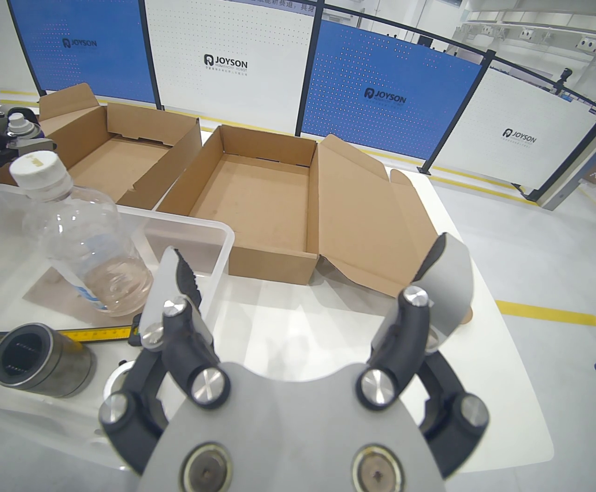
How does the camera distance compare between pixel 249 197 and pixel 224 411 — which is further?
pixel 249 197

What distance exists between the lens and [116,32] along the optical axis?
1.845 meters

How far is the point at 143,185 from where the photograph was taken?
0.326m

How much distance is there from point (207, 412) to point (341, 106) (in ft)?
8.250

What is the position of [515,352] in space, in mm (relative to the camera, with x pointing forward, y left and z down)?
(298, -317, 168)

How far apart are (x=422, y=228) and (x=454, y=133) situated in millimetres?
2428

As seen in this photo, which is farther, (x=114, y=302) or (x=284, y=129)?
(x=284, y=129)

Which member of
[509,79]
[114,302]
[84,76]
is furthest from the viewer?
[84,76]

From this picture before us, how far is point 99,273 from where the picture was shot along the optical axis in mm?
190

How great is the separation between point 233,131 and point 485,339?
0.581m

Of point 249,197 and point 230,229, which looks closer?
point 230,229

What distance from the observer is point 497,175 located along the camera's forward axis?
2437mm

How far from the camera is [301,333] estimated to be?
274mm

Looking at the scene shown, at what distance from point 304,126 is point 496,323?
2.395 metres

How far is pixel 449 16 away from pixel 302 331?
336.0 centimetres

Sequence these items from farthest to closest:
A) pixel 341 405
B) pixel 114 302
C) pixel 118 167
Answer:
1. pixel 118 167
2. pixel 114 302
3. pixel 341 405

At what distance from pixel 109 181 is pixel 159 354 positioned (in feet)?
1.490

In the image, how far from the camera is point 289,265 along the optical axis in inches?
11.23

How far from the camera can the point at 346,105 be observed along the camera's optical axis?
213.3 cm

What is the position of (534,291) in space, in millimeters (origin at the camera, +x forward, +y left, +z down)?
(1415, -1626, 377)

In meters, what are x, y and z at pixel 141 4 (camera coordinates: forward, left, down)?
(1.684, 1.324, -1.978)

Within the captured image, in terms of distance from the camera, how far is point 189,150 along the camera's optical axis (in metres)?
0.447

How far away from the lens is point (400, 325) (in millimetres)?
71
